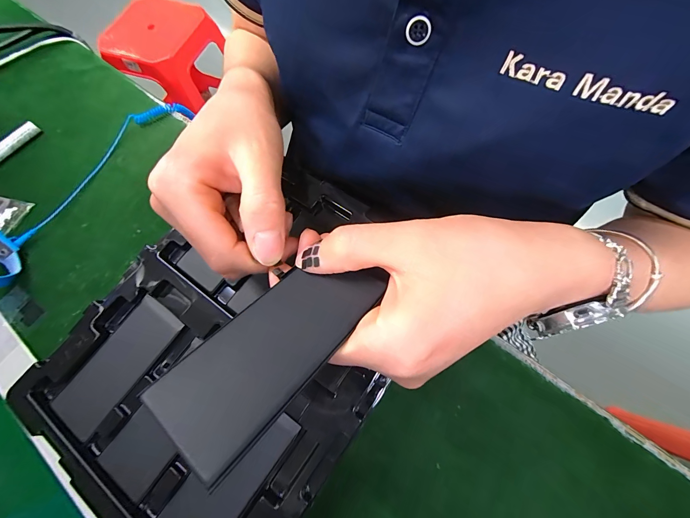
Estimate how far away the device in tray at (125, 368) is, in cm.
23.2
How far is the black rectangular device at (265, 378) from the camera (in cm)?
12.1
